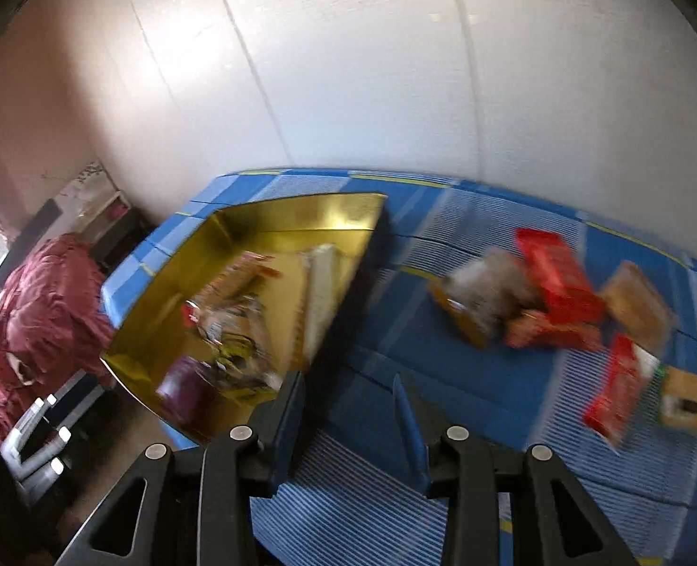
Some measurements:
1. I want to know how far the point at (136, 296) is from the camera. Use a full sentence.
Measured from the camera, the point at (136, 296) is 16.1 inches away.
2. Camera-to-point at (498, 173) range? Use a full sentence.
The camera is separated from the point at (498, 173) by 13.5 inches.
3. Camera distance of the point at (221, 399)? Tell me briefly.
The depth of the point at (221, 399) is 8.8 inches.
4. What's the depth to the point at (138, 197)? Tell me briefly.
The camera depth at the point at (138, 197) is 63.0 inches.
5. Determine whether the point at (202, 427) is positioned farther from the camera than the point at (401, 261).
No
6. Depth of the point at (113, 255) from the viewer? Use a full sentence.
Along the camera's viewing axis, the point at (113, 255) is 70.8 inches out.
